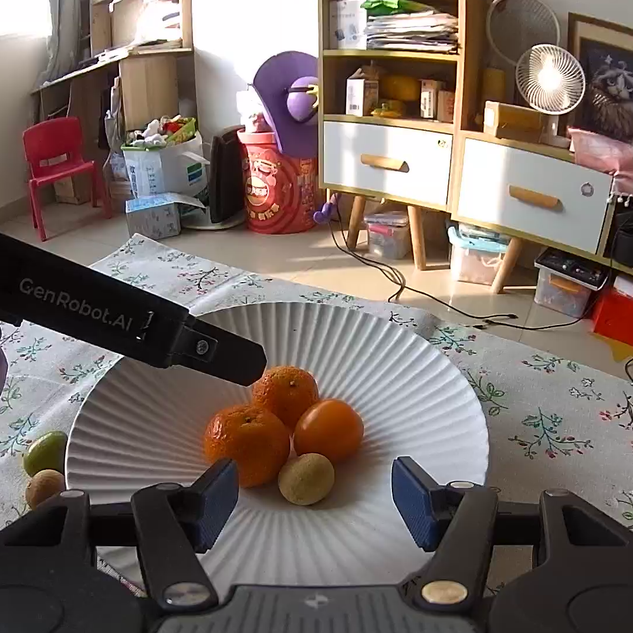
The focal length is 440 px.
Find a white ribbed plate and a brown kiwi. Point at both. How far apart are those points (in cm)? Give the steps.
White ribbed plate: at (376, 348), depth ≈ 26.4 cm
Brown kiwi: at (307, 480), depth ≈ 19.5 cm
Offset in the image plane ≈ 7.5 cm
Depth offset = 26.4 - 19.5 = 6.9 cm
Total distance = √(offset in the image plane² + depth offset²) = √(7.5² + 6.9²) = 10.2 cm
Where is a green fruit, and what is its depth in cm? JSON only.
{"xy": [44, 453], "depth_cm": 21.2}
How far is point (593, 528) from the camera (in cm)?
6.7
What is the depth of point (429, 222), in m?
1.112
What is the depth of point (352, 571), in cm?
15.1
